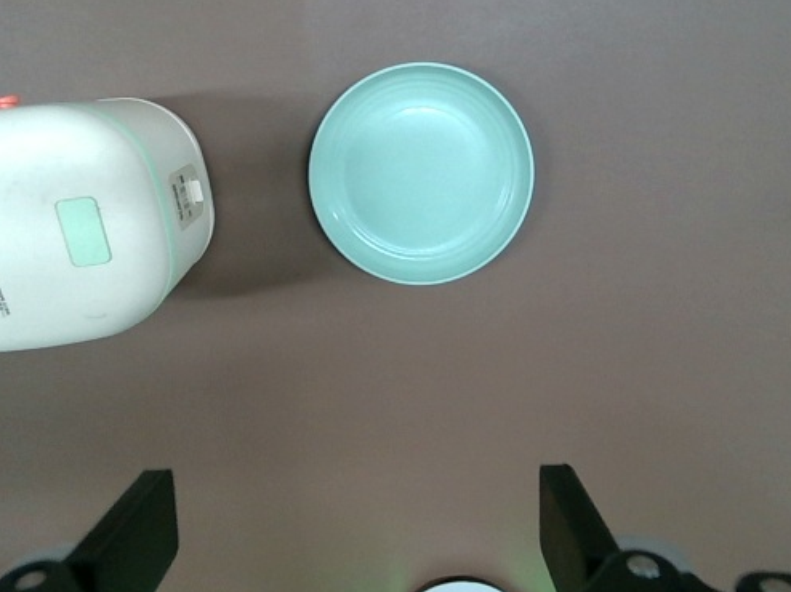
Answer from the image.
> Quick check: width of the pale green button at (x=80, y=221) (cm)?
2.6 cm
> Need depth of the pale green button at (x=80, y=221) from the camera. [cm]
39.0 cm
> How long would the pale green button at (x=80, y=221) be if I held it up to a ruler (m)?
0.044 m
